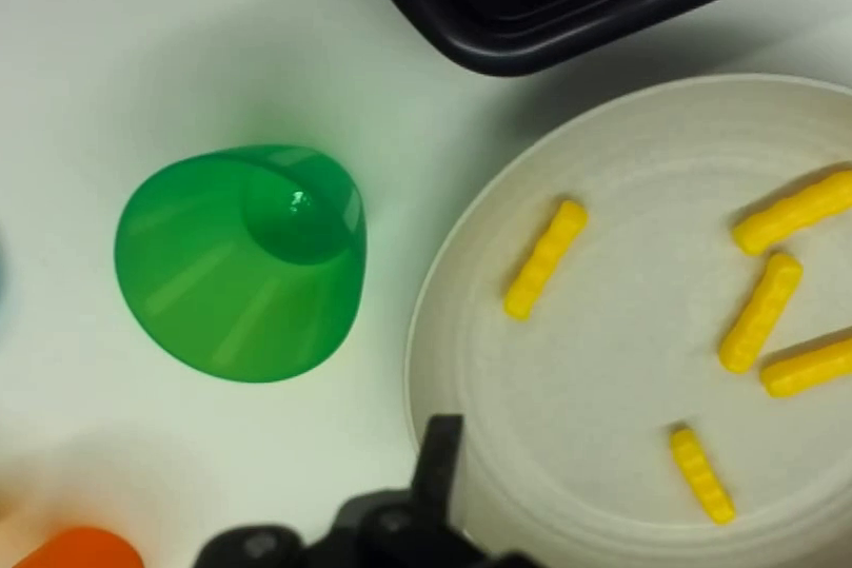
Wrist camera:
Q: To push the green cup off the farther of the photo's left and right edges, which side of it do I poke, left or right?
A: left
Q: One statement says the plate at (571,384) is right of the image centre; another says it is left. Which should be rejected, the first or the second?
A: the second
